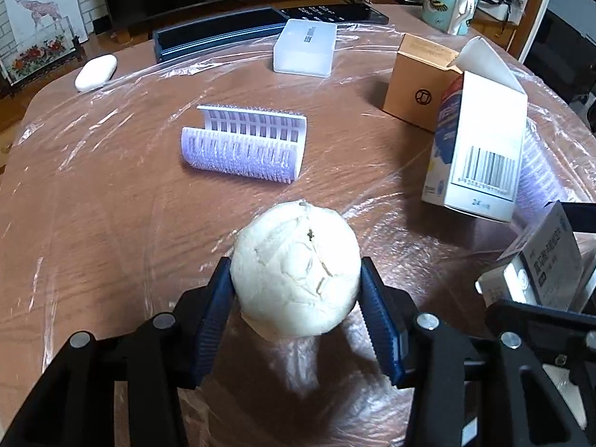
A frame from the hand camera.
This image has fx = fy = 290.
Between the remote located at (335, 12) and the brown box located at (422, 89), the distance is 223 millimeters.
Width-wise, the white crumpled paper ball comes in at 49 millimeters.
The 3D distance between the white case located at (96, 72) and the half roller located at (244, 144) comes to 232 millimeters.
